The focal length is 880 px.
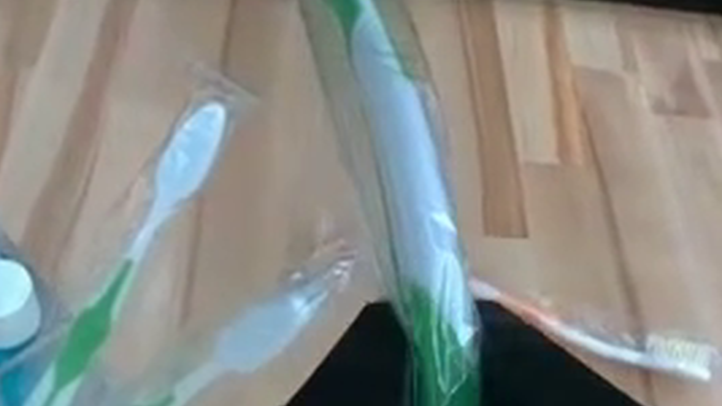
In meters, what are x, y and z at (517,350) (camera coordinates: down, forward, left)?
(0.015, 0.093, -0.017)

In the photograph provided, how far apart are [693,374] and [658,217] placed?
3.68 inches

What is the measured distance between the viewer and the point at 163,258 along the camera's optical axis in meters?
0.410

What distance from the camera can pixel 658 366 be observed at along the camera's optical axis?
40.6 centimetres

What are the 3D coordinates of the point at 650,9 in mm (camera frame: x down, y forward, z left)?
(-128, 584, -192)

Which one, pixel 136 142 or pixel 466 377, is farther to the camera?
pixel 136 142

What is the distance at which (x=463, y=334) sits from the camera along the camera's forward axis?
9.7 centimetres

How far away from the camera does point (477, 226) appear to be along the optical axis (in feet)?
1.466

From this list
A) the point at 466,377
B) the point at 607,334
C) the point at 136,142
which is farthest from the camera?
the point at 136,142

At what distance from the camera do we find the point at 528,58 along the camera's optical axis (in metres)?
0.536

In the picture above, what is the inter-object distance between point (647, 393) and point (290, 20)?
11.43 inches

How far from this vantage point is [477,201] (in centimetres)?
45.7

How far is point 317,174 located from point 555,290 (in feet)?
0.435

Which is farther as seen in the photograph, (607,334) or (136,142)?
(136,142)

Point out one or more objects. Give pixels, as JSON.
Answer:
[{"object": "wrapped green toothbrush", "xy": [377, 71]}]

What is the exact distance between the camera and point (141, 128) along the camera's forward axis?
0.458 metres

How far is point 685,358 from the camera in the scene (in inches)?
16.25

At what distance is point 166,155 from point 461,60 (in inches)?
11.83
